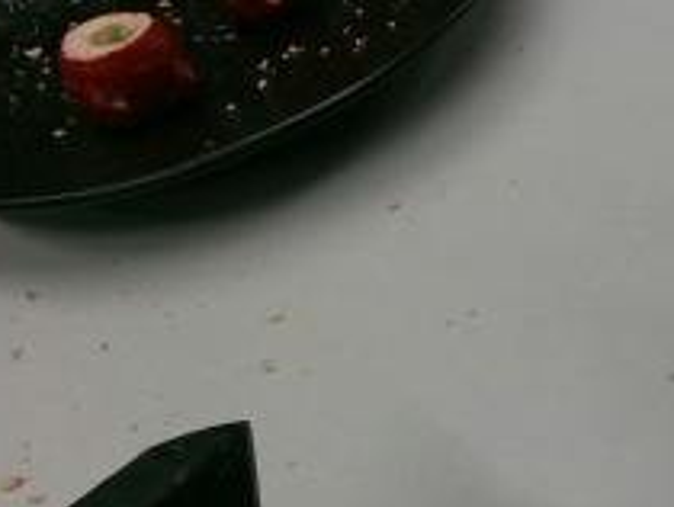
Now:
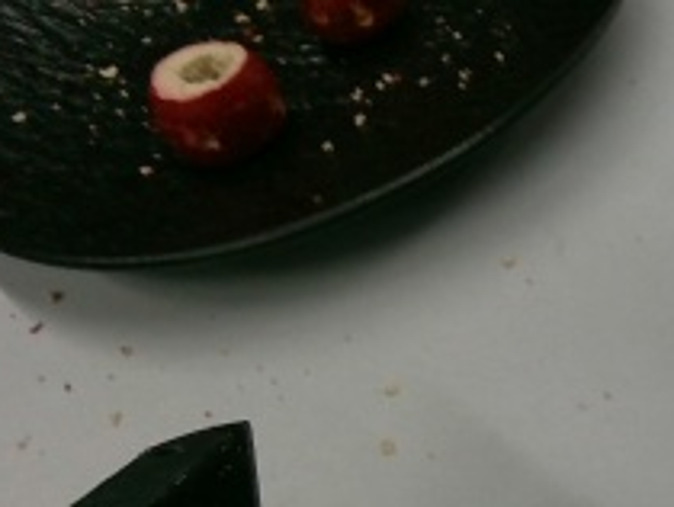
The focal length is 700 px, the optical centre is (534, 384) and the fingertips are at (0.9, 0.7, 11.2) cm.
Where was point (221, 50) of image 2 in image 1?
[131, 19]
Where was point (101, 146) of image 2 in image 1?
[18, 114]
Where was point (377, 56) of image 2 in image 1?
[285, 32]
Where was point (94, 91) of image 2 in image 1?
[18, 68]
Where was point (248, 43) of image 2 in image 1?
[163, 18]
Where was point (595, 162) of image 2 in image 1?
[482, 117]
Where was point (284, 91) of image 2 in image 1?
[195, 63]
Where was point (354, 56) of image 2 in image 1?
[265, 33]
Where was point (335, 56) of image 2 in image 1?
[247, 33]
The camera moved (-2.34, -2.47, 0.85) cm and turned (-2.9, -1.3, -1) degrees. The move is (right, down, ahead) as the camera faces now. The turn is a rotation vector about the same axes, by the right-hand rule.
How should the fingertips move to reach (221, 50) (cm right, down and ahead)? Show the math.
In image 1: (131, 19)
Lens distortion: small
Corrected for the turn = (131, 19) rotated by (2.9, 1.3, 1) degrees = (148, -29)
Parallax in y = -29 − 50 = -79 px
Pixels from centre = -29 − 384 = -413 px
Depth = (focal length × move down − pixels from centre × move ahead) / parallax = (700 × (-2.47) − (-413) × 0.85) / (-79) = (-1729 − (-351.05)) / (-79) = -1377.95 / (-79) = 17.4 cm
Right of the camera = (x − centre x) × depth / focal length = (221 − 534) × 17.4 / 700 = -7.8 cm
Down from the camera = (y − centre y) × depth / focal length = (50 − 384) × 17.4 / 700 = -8.3 cm
Offset = (right, down, depth) − fingertips = (-7.8, -8.3, 17.4) − (0.9, 0.7, 11.2) = (-8.7, -9.0, 6.2) cm
Would the fingertips close on that exact spot? no
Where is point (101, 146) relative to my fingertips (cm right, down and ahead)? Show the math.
In image 1: (18, 114)
Lens distortion: small
Corrected for the turn = (18, 114) rotated by (2.9, 1.3, 1) degrees = (37, 68)
Parallax in y = 68 − 146 = -78 px
Pixels from centre = 68 − 384 = -316 px
Depth = (focal length × move down − pixels from centre × move ahead) / parallax = (700 × (-2.47) − (-316) × 0.85) / (-78) = (-1729 − (-268.6)) / (-78) = -1460.4 / (-78) = 18.7 cm
Right of the camera = (x − centre x) × depth / focal length = (101 − 534) × 18.7 / 700 = -11.6 cm
Down from the camera = (y − centre y) × depth / focal length = (146 − 384) × 18.7 / 700 = -6.4 cm
Offset = (right, down, depth) − fingertips = (-11.6, -6.4, 18.7) − (0.9, 0.7, 11.2) = (-12.5, -7.1, 7.5) cm
Would the fingertips close on that exact spot? no
